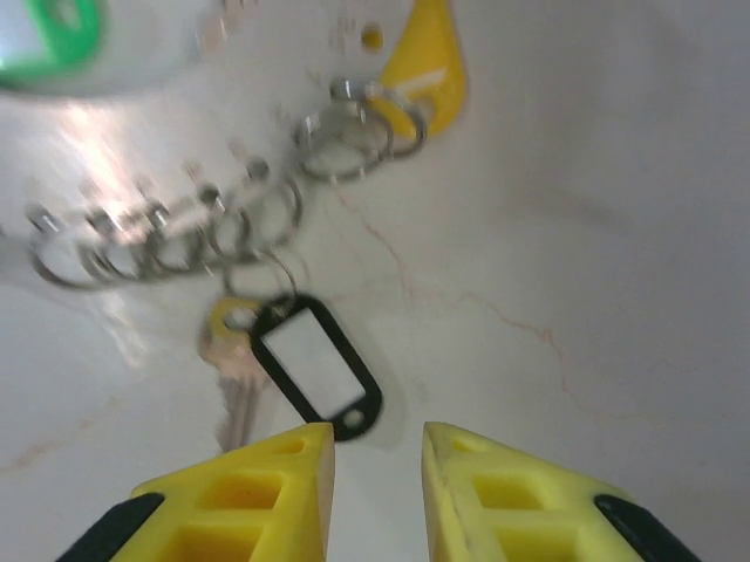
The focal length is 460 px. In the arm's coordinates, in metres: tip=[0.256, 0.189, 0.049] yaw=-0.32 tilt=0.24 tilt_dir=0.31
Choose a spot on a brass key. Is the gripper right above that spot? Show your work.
Brass key: at (236, 369)
Going straight down, the gripper lands at: (354, 366)
Offset right in the picture ≈ -0.032 m
Offset up in the picture ≈ 0.001 m
Picture right, in the arm's axes = (cos(yaw), sin(yaw)) = (cos(-0.32), sin(-0.32)) = (0.949, -0.315)
Picture up, in the arm's axes = (-sin(yaw), cos(yaw)) = (0.315, 0.949)
Move = offset right × picture right + offset up × picture up = -0.032 × (0.949, -0.315) + 0.001 × (0.315, 0.949) = (-0.030, 0.011) m
Goal = tip + move = (0.256, 0.189) + (-0.030, 0.011) = (0.226, 0.200) m
Distance to move = √((-0.030)² + 0.011²) = 0.032 m
Lined up (within 0.02 m)? 0.032 ≥ 0.02, so no
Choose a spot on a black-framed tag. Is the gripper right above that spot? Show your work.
Black-framed tag: at (318, 369)
Going straight down, the gripper lands at: (354, 366)
Offset right in the picture ≈ -0.010 m
Offset up in the picture ≈ -0.001 m
Picture right, in the arm's axes = (cos(yaw), sin(yaw)) = (cos(-0.32), sin(-0.32)) = (0.949, -0.315)
Picture up, in the arm's axes = (-sin(yaw), cos(yaw)) = (0.315, 0.949)
Move = offset right × picture right + offset up × picture up = -0.010 × (0.949, -0.315) + (-0.001) × (0.315, 0.949) = (-0.010, 0.002) m
Goal = tip + move = (0.256, 0.189) + (-0.010, 0.002) = (0.246, 0.191) m
Distance to move = √((-0.010)² + 0.002²) = 0.010 m
Lined up (within 0.02 m)? 0.010 < 0.02, so yes
